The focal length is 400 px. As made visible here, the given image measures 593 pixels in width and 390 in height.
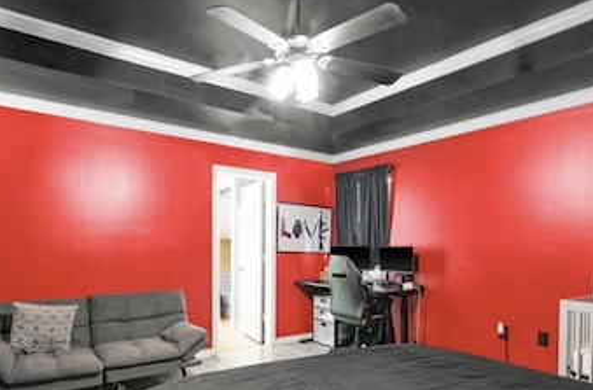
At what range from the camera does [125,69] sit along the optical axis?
310 centimetres

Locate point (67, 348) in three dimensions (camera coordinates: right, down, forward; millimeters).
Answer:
(-1883, 1261, 2966)

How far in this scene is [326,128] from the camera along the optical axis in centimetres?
473

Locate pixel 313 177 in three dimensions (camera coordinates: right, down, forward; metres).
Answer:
(0.19, -0.19, 5.56)

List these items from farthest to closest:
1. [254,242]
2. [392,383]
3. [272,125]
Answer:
[254,242] → [272,125] → [392,383]

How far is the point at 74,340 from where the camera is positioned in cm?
313

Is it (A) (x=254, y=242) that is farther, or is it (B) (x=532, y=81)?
(A) (x=254, y=242)

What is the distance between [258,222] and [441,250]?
224cm

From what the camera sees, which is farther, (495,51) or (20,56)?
(495,51)

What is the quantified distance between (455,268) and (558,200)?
110 cm

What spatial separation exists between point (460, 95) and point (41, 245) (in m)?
3.86

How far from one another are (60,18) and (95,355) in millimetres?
2408

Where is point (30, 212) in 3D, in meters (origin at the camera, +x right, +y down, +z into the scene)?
(-2.36, 0.17, 3.33)

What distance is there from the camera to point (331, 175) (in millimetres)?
5763

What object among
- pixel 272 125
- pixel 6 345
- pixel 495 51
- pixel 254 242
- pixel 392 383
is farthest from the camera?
pixel 254 242

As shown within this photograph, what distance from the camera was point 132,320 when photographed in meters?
3.48

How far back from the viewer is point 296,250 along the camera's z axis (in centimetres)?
527

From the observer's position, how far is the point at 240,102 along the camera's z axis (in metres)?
3.81

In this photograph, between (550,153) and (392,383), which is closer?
(392,383)

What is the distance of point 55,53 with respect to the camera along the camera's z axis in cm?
279

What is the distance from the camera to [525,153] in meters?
3.89

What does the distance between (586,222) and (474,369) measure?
2233mm

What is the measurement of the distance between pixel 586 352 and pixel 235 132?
12.0 feet
